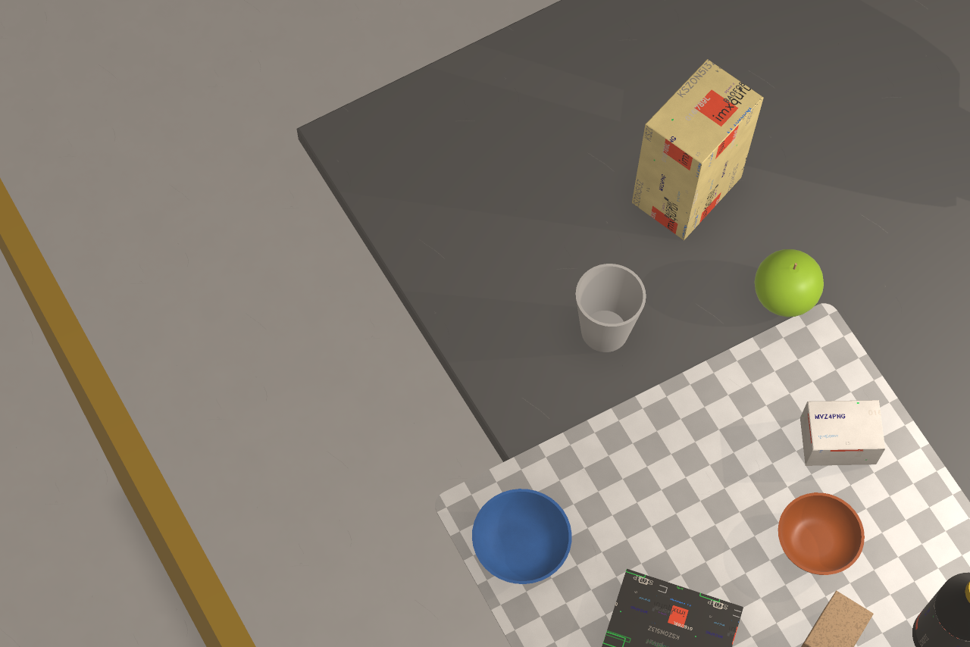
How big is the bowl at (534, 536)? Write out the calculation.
Actual span ≈ 9.8 cm
Opposite edges: (472, 536), (571, 536)
Apparent span = 571 - 472 = 99 px
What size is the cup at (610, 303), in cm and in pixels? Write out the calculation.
Actual span ≈ 9.3 cm
Opposite edges: (610, 264), (610, 351)
Apparent span = 351 - 264 = 87 px
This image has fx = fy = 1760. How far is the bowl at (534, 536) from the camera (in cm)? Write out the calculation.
Depth = focal length * actual span / apparent span = 1760 * 9.8 / 99 = 174.2 cm
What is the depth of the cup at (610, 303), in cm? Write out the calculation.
Depth = focal length * actual span / apparent span = 1760 * 9.3 / 87 = 188.1 cm
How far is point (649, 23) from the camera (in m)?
2.039
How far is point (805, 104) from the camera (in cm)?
199.3
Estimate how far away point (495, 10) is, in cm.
291.9
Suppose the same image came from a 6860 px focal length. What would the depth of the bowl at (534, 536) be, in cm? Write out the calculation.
Depth = focal length * actual span / apparent span = 6860 * 9.8 / 99 = 679.1 cm
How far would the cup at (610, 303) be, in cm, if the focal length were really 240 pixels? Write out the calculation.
Depth = focal length * actual span / apparent span = 240 * 9.3 / 87 = 25.7 cm
